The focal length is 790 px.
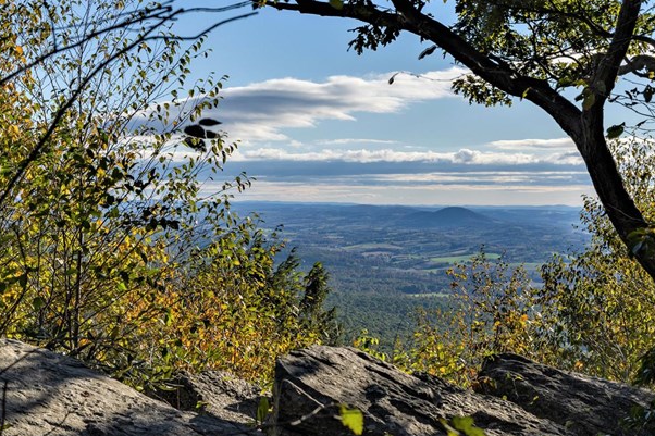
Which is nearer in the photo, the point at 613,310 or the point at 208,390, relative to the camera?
the point at 208,390

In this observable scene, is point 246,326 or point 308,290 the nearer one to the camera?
point 246,326

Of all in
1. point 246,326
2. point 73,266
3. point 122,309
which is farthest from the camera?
point 246,326

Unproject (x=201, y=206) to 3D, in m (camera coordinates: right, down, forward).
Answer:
(-1.64, -0.15, 10.56)

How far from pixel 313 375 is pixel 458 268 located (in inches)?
419

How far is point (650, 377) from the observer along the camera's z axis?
511 cm

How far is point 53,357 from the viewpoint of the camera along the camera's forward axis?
6807 mm

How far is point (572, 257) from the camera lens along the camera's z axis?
18.4 m

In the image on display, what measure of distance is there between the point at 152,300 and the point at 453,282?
933 cm

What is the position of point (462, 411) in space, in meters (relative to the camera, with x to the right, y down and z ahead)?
(1.53, 2.18, 8.79)

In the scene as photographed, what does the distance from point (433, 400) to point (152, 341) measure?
3.76 meters

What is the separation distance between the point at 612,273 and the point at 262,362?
8977 mm

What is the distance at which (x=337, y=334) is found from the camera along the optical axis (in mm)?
49353

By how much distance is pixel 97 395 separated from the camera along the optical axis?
6382 millimetres

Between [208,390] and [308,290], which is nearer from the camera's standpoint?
[208,390]

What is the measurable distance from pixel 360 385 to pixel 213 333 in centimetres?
613

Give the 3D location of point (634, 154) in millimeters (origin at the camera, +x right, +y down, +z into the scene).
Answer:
(7162, -1473, 17981)

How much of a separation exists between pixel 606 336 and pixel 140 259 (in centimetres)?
1444

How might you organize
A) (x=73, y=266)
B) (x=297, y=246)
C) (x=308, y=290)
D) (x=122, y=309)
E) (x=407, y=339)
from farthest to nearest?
(x=308, y=290), (x=407, y=339), (x=297, y=246), (x=122, y=309), (x=73, y=266)

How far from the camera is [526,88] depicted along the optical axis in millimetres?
8809

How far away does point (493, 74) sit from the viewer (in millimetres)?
8516

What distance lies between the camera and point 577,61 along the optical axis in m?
8.15

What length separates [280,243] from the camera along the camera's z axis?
15.0 m
